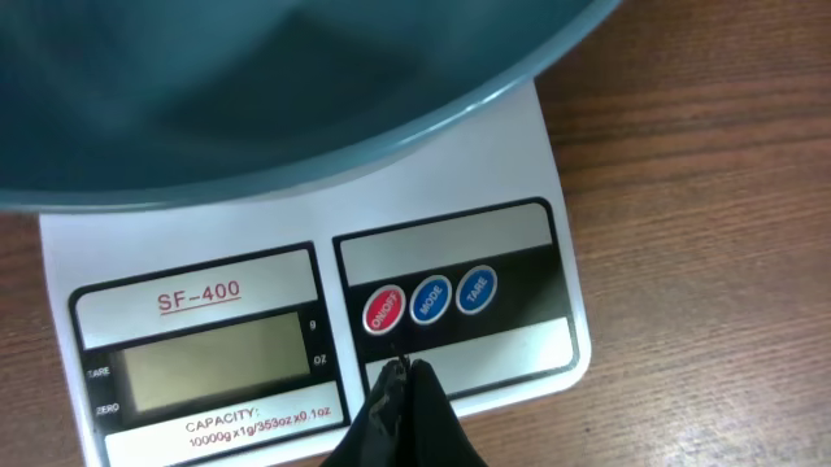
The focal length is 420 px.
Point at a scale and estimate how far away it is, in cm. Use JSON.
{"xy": [240, 305], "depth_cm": 12.2}
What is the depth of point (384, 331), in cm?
12.6
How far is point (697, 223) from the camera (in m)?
0.16
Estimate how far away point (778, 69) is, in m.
0.17
